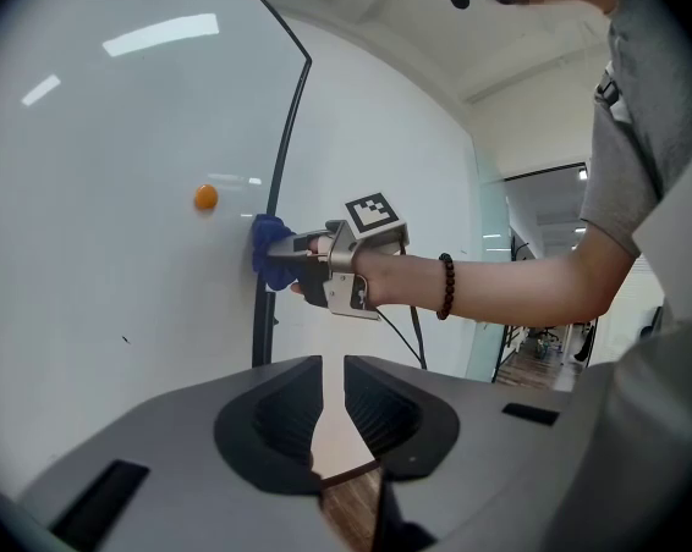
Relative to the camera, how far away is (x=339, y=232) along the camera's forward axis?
22.5 cm

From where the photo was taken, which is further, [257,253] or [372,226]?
[257,253]

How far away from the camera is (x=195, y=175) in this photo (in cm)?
16.3

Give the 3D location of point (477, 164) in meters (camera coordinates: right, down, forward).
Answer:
(1.165, -0.963, 1.266)

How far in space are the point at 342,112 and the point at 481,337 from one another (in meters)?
1.866

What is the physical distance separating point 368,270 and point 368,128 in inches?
31.78

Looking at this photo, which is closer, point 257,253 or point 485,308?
point 485,308

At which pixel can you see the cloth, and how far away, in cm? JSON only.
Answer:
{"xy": [263, 235], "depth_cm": 24.7}

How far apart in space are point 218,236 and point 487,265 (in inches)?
14.01

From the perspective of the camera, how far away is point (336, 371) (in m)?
0.680

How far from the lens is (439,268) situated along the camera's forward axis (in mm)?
214

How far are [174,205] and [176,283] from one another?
0.293 feet

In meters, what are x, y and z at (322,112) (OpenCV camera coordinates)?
(-0.091, -0.655, 0.582)

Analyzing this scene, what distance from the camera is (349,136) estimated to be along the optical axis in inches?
25.42

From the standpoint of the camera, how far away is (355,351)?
0.717 metres

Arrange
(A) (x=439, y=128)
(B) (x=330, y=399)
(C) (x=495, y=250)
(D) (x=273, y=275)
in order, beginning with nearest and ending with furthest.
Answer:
1. (D) (x=273, y=275)
2. (B) (x=330, y=399)
3. (A) (x=439, y=128)
4. (C) (x=495, y=250)

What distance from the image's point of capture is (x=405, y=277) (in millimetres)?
222

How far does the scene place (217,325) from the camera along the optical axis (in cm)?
22.4
